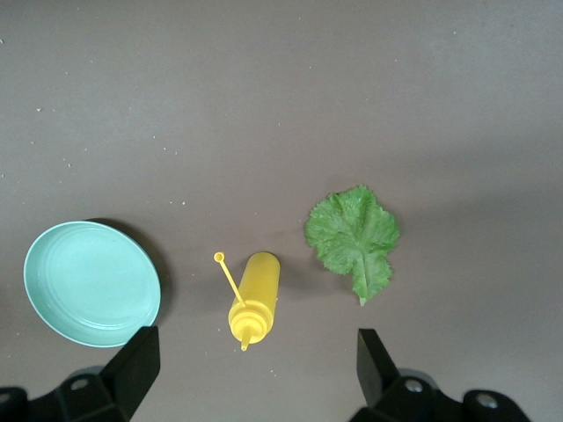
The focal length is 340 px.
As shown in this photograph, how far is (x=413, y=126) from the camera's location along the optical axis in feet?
1.409

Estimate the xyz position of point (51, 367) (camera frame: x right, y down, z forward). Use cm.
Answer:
(-38.1, 25.4, 55.3)

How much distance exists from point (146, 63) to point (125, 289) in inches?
12.52

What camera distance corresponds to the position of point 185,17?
409 millimetres

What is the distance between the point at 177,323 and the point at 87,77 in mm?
366

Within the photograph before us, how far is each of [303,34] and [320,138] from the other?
0.125 m

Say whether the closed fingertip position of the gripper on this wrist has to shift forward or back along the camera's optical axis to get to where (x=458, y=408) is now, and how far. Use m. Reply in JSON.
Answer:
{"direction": "back", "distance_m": 0.064}

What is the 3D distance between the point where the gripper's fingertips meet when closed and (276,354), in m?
0.397

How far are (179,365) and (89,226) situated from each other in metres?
0.258

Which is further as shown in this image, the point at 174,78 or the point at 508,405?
the point at 174,78

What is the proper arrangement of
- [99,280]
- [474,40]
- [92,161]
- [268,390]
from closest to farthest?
1. [474,40]
2. [92,161]
3. [99,280]
4. [268,390]

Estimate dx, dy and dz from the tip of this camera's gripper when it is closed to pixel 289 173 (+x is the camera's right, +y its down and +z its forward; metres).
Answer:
(0.019, -0.111, 0.289)

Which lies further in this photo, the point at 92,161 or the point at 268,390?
the point at 268,390

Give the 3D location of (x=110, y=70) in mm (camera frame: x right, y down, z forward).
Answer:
(-220, -180, 429)

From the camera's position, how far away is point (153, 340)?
0.145 metres

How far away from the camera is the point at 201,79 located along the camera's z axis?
42.7 centimetres

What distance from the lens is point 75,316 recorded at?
0.517m

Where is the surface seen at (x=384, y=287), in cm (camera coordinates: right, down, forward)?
(14.5, 10.7, 48.8)

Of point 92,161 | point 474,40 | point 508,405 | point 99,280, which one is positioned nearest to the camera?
point 508,405

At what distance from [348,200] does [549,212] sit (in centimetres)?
27.1

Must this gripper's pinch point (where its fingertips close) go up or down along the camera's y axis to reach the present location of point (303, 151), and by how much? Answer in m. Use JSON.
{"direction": "up", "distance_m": 0.139}

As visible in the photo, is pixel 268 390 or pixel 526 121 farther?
pixel 268 390

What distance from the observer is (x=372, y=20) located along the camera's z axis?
40.1 centimetres

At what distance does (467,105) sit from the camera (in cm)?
42.0

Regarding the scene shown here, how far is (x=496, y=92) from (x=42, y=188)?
61.4cm

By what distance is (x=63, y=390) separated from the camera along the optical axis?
10.2 cm

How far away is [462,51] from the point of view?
405 mm
